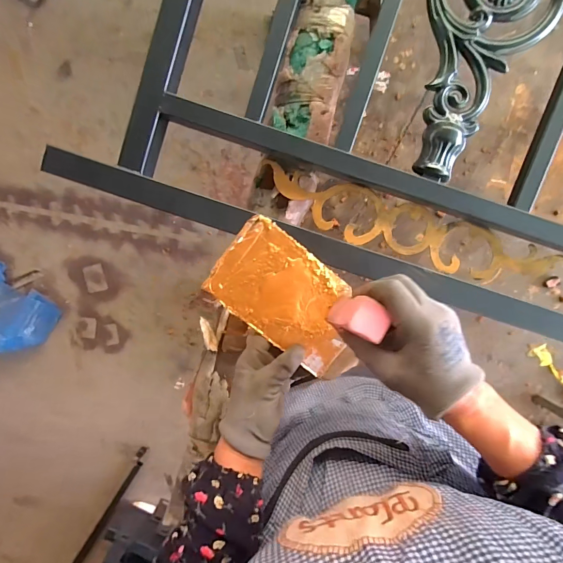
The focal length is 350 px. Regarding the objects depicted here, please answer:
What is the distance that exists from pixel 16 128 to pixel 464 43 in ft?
5.08

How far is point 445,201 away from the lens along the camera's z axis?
52.0 centimetres

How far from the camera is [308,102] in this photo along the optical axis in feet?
1.75

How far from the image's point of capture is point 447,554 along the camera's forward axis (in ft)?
0.69

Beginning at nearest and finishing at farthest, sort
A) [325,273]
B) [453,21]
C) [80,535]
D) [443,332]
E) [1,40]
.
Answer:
[443,332] < [325,273] < [453,21] < [1,40] < [80,535]

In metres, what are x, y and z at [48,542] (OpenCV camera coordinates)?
(-1.099, 1.232, 1.648)

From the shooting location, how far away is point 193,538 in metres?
0.34

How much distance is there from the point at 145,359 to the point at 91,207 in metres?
0.63

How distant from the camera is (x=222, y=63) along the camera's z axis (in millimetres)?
1287

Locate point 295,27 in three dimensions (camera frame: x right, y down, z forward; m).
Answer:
(0.021, -0.384, 0.529)

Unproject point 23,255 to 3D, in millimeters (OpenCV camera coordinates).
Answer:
(-1017, -102, 1376)

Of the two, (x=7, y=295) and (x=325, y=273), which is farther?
(x=7, y=295)

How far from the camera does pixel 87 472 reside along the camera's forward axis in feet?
5.12

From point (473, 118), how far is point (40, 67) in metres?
1.49

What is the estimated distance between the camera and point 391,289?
299mm

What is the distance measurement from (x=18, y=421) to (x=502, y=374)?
2.04 m

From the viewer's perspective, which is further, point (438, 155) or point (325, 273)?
point (438, 155)

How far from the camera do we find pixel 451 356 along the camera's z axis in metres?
0.29

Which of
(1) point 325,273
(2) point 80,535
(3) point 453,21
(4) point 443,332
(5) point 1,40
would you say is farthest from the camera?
(2) point 80,535

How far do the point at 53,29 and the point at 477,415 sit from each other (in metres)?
1.74

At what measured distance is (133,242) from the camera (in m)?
1.32

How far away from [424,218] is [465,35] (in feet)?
0.84

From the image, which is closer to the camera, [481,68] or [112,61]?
[481,68]
